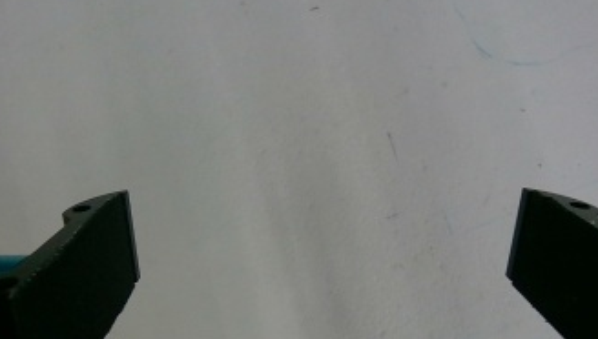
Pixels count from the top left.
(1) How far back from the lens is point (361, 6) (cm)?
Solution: 23.0
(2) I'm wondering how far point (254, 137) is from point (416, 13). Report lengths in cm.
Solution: 11.5
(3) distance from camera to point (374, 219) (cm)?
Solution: 21.9
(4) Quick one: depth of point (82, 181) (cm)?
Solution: 22.0
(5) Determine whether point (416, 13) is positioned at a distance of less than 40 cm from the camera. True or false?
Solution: True.
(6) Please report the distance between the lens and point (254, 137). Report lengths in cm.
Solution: 22.3
